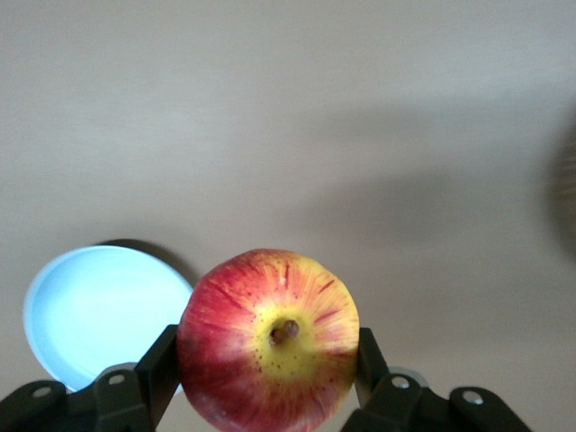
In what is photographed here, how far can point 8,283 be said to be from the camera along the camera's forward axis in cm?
41.5

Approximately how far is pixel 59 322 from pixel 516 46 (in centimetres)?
57.6

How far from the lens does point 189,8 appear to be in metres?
0.35

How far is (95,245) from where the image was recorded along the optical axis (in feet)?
1.33

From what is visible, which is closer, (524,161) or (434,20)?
(434,20)

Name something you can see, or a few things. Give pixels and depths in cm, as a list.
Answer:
- apple (269, 340): 12.5 cm
- blue plate (93, 312): 41.6 cm

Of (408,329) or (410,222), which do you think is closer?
(410,222)

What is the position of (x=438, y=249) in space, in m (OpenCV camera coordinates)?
(0.170, 0.037, 0.404)

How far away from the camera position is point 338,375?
5.05 inches

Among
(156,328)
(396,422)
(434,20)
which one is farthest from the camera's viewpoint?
(156,328)

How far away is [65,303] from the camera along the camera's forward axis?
411mm

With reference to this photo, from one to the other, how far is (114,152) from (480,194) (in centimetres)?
39.5

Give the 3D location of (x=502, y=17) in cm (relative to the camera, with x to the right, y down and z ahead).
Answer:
(21.0, -19.4, 34.9)

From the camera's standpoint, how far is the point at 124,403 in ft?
0.33

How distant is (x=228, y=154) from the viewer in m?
0.38

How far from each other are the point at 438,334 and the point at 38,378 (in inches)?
19.45

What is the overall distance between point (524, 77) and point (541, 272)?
0.714 ft

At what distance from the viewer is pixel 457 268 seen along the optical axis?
40.9 cm
